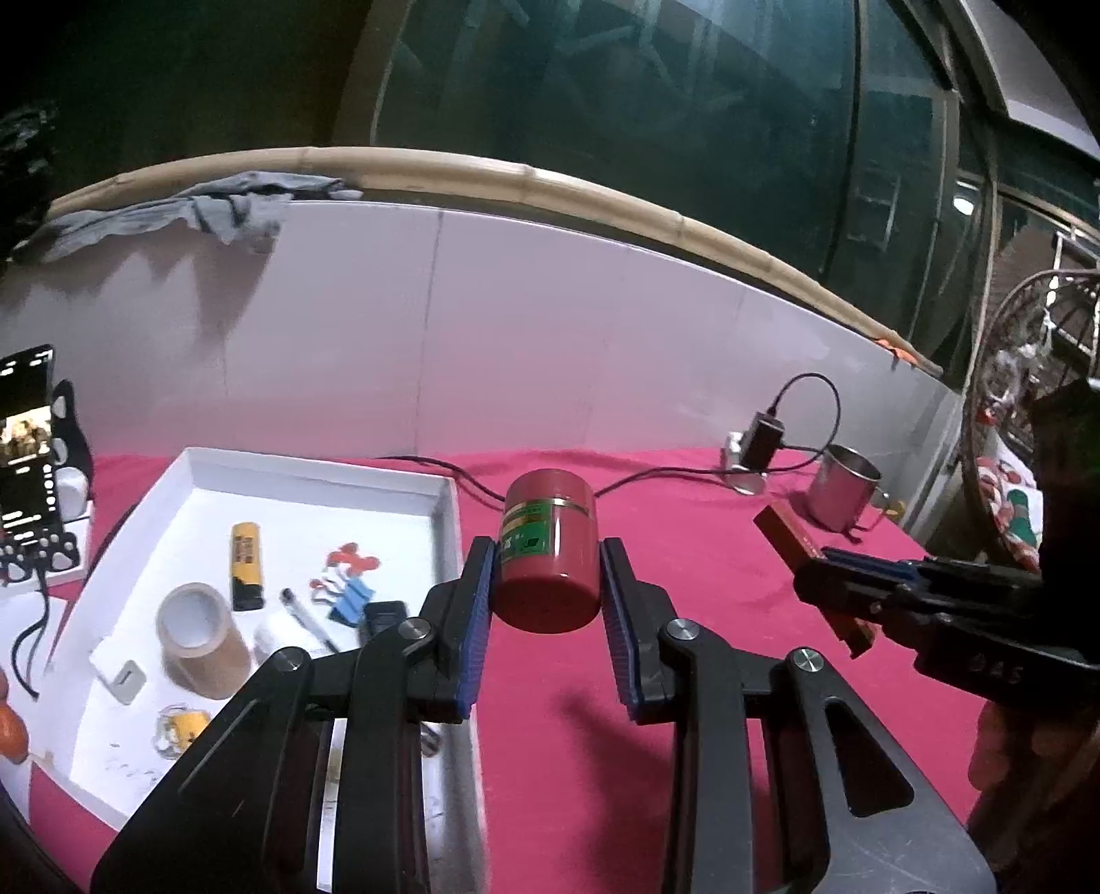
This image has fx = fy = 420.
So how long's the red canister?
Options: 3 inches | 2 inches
2 inches
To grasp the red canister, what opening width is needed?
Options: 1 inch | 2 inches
1 inch
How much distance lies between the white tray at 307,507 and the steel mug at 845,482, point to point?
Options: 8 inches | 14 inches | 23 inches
23 inches
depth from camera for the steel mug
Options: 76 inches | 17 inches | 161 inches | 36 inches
17 inches
